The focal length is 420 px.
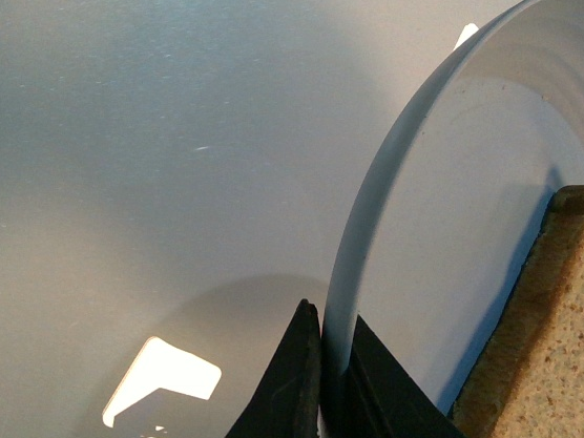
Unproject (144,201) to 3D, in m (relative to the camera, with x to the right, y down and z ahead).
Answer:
(-0.076, -0.009, 0.213)

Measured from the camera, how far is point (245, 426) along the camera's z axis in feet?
0.209

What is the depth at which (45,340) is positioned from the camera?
7.62 inches

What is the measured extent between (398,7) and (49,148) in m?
0.255

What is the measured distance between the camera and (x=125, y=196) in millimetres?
209

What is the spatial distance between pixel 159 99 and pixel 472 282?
0.565 ft

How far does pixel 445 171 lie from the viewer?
129mm

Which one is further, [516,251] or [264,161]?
[264,161]

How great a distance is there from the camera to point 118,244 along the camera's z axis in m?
0.209

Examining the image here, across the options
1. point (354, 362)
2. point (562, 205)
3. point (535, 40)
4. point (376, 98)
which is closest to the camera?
point (354, 362)

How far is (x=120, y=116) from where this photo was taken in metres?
0.210

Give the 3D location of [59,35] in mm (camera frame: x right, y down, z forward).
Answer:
(-111, -88, 198)

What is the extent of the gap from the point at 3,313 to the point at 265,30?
0.202 meters

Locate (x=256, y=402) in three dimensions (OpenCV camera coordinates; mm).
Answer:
(-6, 30, 68)

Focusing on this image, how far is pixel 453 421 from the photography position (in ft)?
0.436

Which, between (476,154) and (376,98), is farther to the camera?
(376,98)

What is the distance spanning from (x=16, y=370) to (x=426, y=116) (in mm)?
205

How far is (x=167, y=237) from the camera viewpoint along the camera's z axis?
0.219 metres

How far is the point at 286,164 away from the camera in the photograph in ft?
0.832

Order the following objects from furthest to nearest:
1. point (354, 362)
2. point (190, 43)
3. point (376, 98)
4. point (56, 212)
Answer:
point (376, 98) > point (190, 43) > point (56, 212) > point (354, 362)

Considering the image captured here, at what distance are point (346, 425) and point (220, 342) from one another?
0.541ft

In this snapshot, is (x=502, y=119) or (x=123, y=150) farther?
(x=123, y=150)

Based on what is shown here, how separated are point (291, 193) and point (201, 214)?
5.8cm
